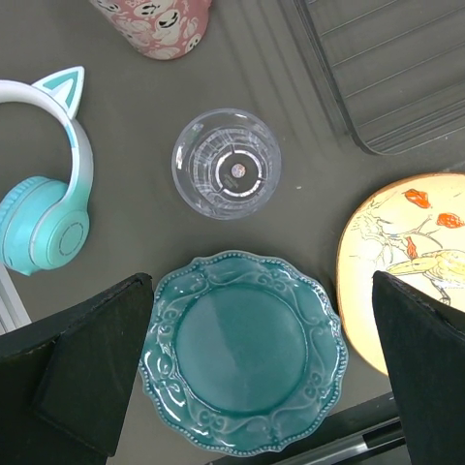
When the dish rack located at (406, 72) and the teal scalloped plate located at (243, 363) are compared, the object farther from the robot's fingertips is the dish rack.
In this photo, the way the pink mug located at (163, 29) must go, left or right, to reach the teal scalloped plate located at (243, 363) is right.
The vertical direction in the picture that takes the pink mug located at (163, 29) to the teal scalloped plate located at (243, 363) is down.
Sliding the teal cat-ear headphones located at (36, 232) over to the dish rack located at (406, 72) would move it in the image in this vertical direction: up.
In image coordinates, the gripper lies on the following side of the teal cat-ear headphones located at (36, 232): right.
